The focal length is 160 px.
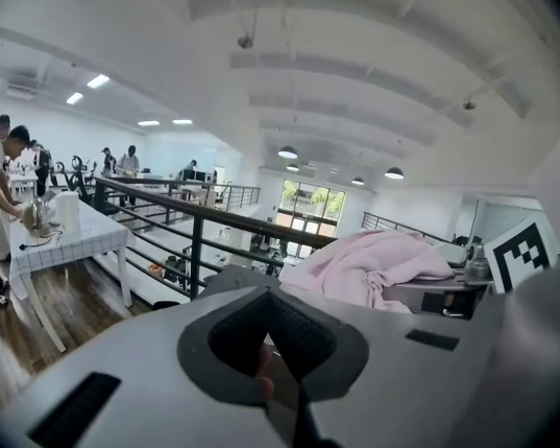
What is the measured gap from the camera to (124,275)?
0.872 meters

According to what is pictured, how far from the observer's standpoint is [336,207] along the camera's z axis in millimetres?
6598

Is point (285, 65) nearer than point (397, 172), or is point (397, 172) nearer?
point (285, 65)

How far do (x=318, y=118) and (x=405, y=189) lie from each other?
4061 mm

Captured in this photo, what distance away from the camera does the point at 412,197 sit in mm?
4544

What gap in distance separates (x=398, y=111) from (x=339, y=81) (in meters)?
1.673

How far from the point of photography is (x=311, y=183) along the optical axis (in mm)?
6419

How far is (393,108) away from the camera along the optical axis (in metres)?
2.740

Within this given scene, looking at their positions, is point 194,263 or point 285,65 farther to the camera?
point 285,65

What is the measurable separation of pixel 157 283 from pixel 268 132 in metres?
5.665

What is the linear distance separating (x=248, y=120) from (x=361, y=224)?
19.897ft

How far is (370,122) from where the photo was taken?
11.347 feet

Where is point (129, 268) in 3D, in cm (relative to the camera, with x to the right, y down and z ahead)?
(-154.0, 50.8, 120.8)

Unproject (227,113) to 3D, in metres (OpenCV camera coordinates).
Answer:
(-1.223, -2.657, 3.118)

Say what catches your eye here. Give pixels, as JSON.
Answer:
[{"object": "pink cloth", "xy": [369, 264]}]

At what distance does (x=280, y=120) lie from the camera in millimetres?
4531

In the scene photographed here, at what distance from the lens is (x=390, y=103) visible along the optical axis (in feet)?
8.657

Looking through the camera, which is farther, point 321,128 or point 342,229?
point 342,229
